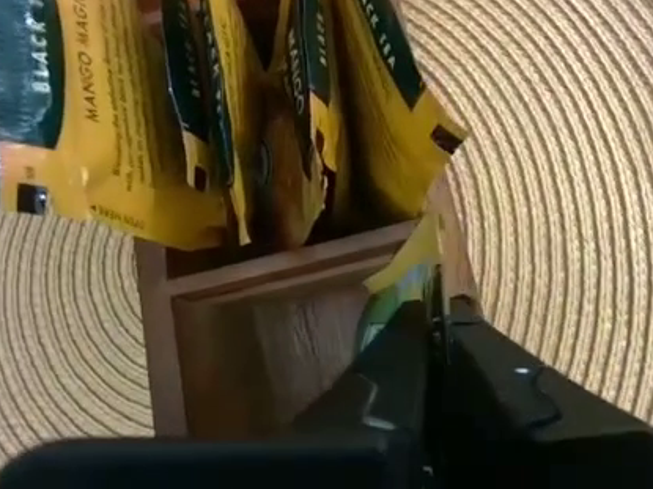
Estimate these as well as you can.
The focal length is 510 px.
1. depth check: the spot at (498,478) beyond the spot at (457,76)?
No.
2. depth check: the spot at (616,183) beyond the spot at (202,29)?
Yes.
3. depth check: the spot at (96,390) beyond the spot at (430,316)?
Yes.
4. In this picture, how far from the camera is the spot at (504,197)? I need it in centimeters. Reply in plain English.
It's 16.2cm away.
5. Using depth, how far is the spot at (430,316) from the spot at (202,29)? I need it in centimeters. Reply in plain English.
Just about 7.2cm.
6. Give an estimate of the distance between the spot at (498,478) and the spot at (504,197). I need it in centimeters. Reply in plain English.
Around 11.3cm, point to point.
